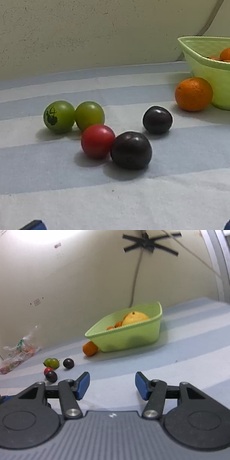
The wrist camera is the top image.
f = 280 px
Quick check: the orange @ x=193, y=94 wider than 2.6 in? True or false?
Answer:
False
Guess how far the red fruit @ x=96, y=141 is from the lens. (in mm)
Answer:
Roughly 201 mm
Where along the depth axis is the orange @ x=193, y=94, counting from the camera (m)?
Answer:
Roughly 0.264 m
